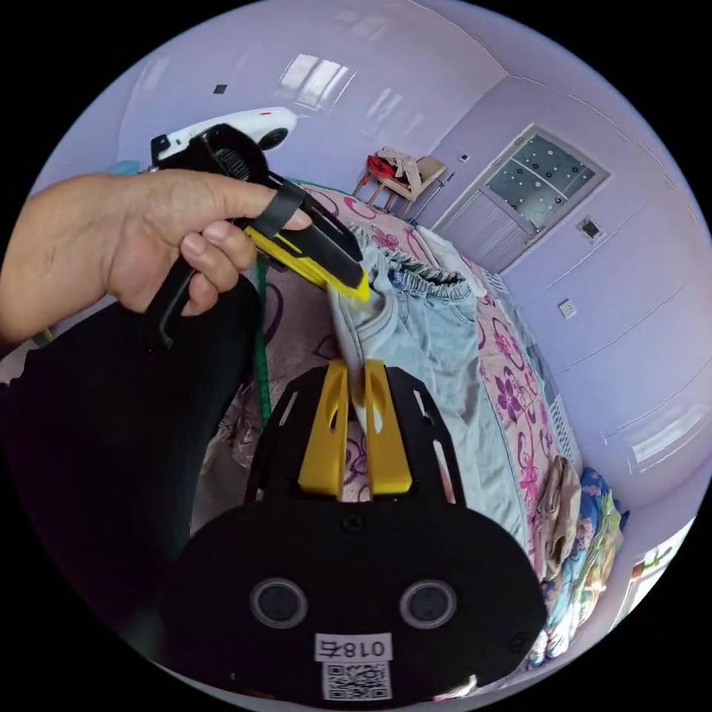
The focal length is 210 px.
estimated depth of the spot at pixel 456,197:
152 cm.
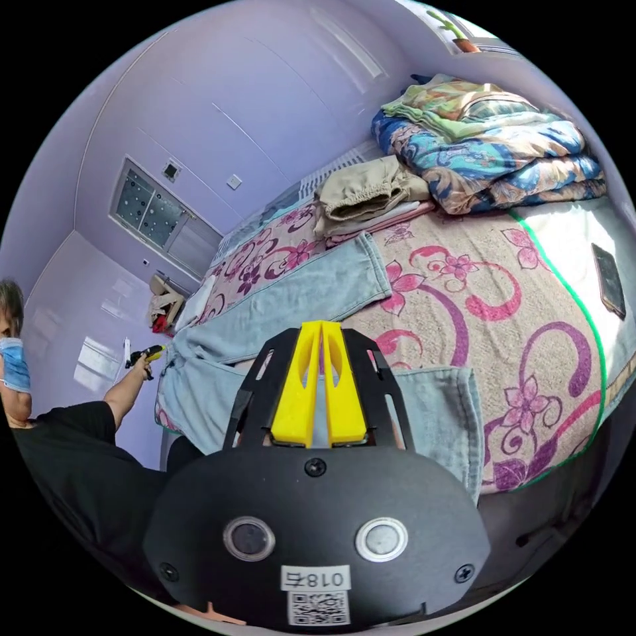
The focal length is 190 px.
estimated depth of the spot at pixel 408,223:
41 cm.
